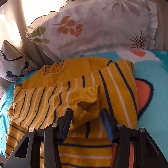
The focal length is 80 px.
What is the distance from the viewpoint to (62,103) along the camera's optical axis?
13.6cm

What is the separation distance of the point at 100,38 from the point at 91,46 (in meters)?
0.046

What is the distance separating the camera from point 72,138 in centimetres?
10.8

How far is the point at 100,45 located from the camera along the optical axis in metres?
0.239

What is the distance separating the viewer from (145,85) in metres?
0.140

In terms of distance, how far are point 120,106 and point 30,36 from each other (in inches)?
14.74

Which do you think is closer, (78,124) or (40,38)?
(78,124)

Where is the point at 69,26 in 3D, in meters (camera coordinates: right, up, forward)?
(-0.046, 0.174, 0.190)

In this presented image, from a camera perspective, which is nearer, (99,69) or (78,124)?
(78,124)

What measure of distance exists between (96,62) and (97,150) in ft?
0.654

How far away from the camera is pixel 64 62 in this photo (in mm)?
269

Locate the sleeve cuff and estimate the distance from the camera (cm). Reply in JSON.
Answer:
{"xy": [86, 103], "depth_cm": 10.7}

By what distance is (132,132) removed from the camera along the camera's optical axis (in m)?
0.059

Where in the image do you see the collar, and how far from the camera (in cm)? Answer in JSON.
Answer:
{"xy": [53, 71], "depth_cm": 26.6}

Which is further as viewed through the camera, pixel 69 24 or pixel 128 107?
pixel 69 24

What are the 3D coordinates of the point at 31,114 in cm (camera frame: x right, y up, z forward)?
(-13.2, -7.3, 15.2)

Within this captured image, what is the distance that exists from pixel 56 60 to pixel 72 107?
279 mm

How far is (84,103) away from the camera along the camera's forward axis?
10.7cm

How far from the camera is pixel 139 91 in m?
0.139
